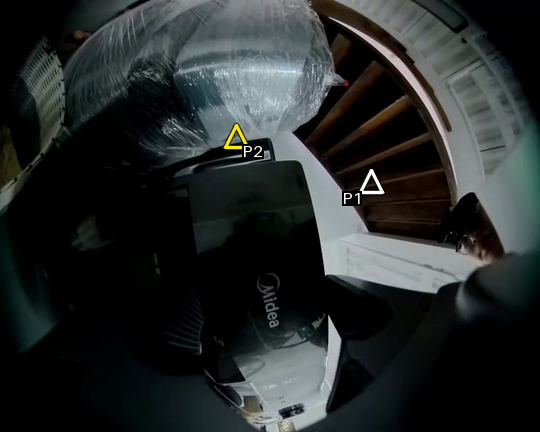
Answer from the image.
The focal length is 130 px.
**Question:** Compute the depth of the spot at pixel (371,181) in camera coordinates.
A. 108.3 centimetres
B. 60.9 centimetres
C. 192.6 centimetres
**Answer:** A

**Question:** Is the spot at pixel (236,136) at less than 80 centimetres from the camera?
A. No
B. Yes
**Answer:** B

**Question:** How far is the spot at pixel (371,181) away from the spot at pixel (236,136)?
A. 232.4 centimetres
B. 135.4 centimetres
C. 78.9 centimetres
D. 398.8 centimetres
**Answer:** B

